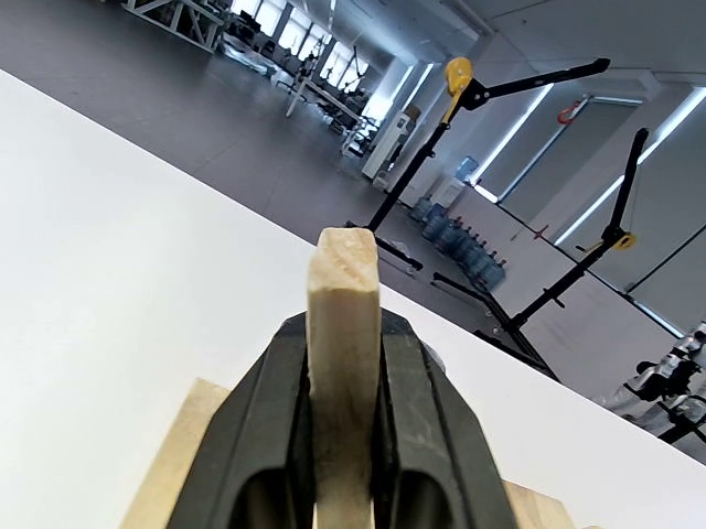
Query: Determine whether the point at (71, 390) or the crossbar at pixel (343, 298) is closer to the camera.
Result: Pretty sure it's the crossbar at pixel (343, 298).
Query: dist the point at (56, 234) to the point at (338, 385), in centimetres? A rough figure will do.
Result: roughly 27 centimetres
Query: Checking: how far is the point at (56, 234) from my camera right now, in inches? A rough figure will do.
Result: The depth is 9 inches.
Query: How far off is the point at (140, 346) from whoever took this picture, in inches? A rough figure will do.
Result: I'd say 8 inches.
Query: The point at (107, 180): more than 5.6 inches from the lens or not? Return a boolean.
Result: true
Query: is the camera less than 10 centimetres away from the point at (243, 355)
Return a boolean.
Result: false
